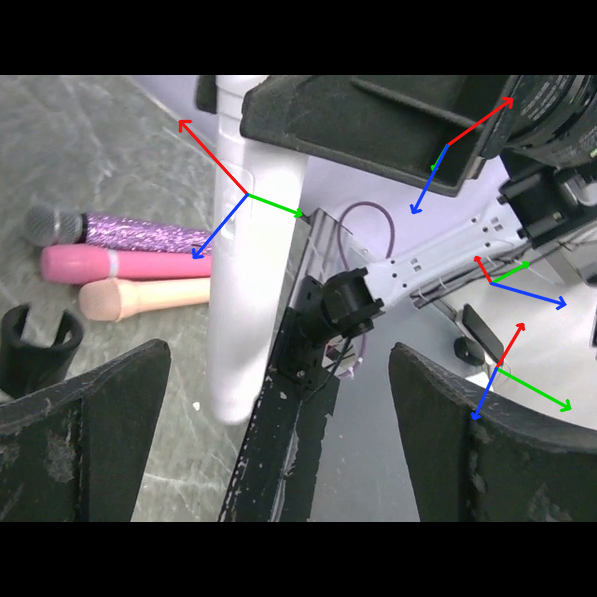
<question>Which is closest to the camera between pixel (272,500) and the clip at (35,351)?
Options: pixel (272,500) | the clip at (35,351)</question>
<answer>the clip at (35,351)</answer>
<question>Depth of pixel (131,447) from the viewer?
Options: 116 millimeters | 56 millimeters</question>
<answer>116 millimeters</answer>
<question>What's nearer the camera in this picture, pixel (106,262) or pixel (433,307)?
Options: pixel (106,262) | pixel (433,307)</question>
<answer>pixel (106,262)</answer>
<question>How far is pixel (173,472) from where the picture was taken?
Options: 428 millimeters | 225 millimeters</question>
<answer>428 millimeters</answer>
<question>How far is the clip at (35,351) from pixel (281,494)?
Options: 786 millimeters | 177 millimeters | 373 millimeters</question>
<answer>373 millimeters</answer>
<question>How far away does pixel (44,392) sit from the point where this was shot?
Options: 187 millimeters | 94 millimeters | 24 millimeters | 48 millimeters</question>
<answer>94 millimeters</answer>
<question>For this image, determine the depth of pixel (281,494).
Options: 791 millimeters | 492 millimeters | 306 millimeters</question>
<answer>492 millimeters</answer>
